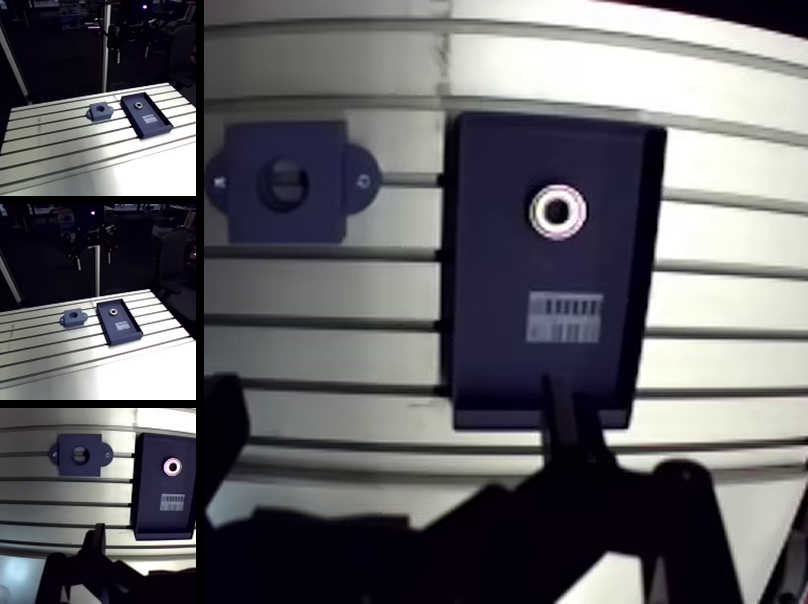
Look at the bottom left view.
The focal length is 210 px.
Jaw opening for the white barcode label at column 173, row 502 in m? About 0.035 m, judging by the image.
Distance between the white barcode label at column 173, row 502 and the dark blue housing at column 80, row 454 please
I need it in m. They're about 0.206 m apart.
